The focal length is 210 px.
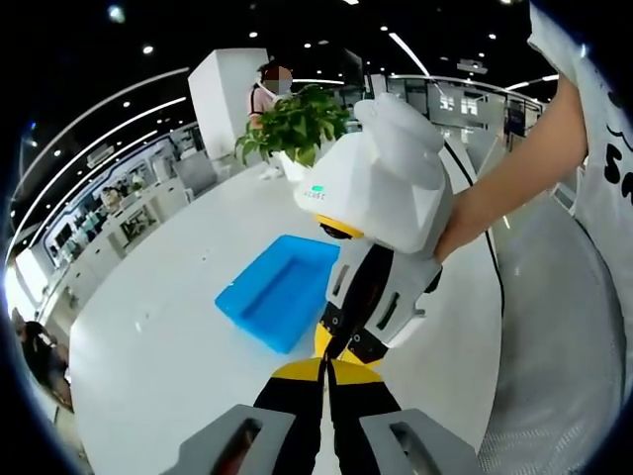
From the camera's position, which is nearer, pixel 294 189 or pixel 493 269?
pixel 493 269

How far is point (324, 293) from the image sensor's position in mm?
292

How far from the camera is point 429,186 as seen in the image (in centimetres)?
8.4

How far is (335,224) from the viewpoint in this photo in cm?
10.3

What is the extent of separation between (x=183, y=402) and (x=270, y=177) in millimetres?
841

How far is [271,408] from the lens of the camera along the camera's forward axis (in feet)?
0.187

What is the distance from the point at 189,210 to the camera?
0.764 metres

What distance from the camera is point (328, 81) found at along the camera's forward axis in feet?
13.056

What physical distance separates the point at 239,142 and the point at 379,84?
660.7 centimetres

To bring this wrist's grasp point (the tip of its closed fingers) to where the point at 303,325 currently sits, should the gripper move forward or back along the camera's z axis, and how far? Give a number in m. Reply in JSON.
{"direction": "forward", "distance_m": 0.143}

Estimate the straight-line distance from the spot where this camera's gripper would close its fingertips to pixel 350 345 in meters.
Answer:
0.036

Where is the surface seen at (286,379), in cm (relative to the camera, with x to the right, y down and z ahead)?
(-1.8, 5.3, 7.8)

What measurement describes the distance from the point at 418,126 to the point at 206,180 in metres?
2.624

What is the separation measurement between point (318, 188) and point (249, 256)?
0.360 m

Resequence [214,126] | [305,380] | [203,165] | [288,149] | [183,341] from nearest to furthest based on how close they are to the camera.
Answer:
[305,380] < [183,341] < [288,149] < [203,165] < [214,126]

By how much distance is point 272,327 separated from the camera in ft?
0.913

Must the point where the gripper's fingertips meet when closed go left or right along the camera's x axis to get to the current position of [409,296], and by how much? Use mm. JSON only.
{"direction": "right", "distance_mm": 47}

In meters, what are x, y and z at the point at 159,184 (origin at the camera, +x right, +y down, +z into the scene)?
(-2.421, -1.036, 2.141)

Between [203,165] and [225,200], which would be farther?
[203,165]

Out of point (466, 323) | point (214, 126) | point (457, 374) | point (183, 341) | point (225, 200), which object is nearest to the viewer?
point (457, 374)

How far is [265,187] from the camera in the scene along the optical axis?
738mm

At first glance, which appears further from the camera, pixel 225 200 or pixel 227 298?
pixel 225 200

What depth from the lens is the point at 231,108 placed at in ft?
6.788

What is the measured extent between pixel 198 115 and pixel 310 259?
140.77 inches

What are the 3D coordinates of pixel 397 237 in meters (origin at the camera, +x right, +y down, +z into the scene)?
(0.032, -0.009, 0.092)

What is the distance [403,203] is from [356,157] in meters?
0.029

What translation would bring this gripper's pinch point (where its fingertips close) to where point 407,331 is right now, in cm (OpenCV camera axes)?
(4.8, -1.1, 0.6)
